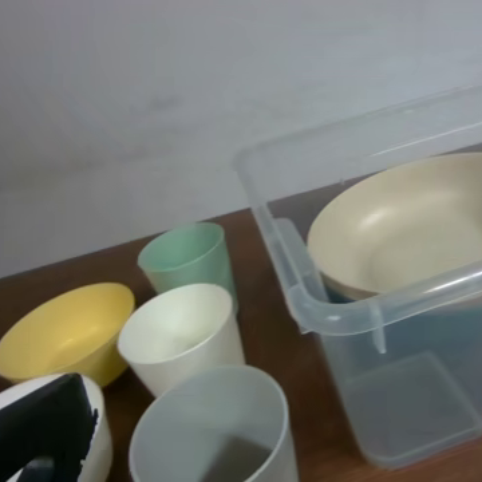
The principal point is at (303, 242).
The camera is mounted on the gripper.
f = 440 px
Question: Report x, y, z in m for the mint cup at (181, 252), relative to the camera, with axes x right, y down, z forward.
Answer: (-0.111, 0.009, 0.397)

